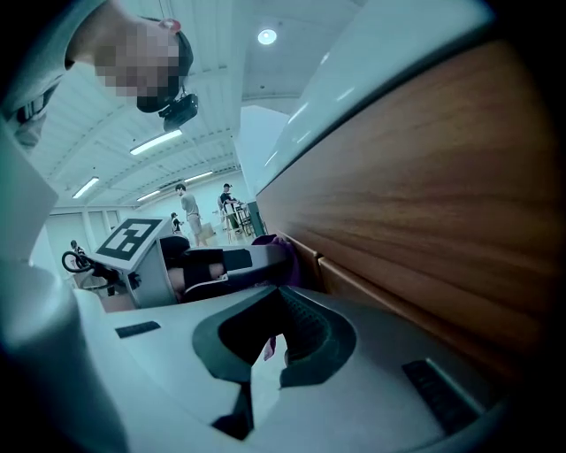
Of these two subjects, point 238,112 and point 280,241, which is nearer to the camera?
point 280,241

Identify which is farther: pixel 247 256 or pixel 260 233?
pixel 260 233

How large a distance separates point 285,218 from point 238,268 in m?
0.082

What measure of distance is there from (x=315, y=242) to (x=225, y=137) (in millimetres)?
3910

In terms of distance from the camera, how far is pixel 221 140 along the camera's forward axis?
316.3 cm

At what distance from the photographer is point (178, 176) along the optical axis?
402.9 centimetres

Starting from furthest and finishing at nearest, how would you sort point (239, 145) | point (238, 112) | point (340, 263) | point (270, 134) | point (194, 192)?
1. point (194, 192)
2. point (270, 134)
3. point (239, 145)
4. point (238, 112)
5. point (340, 263)

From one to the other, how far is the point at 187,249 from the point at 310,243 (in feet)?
0.358

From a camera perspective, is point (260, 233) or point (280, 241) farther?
point (260, 233)

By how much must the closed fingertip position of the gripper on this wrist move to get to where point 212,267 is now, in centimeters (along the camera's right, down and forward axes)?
(-5.3, -1.1, 0.2)

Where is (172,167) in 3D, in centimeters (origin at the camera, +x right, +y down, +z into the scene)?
(-362.5, -180.3, 361.1)

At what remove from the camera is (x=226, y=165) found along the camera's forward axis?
4451 mm

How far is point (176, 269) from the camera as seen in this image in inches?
3.69

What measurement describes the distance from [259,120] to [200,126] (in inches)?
67.63

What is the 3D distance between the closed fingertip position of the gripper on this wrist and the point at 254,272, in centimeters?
1.8

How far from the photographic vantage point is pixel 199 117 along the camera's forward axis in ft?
6.843

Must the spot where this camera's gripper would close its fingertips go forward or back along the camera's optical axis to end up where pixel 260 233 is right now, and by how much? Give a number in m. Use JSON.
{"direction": "forward", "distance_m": 0.929}

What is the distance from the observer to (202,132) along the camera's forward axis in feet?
8.671

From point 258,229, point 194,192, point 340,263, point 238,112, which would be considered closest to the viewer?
point 340,263

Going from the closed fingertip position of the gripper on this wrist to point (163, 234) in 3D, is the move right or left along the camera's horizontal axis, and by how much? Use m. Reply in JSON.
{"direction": "left", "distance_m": 0.097}

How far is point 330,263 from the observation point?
0.304ft

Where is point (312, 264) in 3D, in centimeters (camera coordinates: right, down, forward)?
(3.1, 4.2, 12.0)

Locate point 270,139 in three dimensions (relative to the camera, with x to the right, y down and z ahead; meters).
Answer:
(-0.277, -2.305, 3.414)

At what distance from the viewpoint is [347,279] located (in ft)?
0.239

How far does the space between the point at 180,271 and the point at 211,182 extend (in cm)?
533.7

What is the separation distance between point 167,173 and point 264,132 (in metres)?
3.747

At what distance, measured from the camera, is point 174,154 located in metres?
2.699
